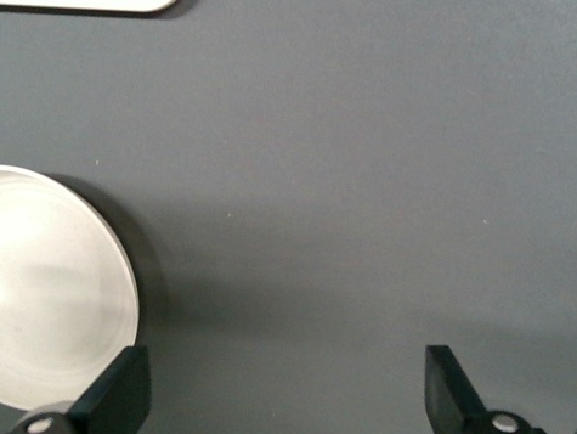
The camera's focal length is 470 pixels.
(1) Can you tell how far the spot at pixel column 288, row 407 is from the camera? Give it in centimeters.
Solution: 37.3 cm
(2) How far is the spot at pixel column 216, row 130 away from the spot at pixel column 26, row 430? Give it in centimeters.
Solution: 24.6 cm
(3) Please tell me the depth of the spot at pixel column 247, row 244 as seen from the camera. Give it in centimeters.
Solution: 34.7 cm
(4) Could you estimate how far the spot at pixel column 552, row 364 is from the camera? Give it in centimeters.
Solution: 32.0 cm
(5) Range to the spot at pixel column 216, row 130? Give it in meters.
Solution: 0.330 m
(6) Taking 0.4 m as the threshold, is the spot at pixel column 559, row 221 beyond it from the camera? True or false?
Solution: false
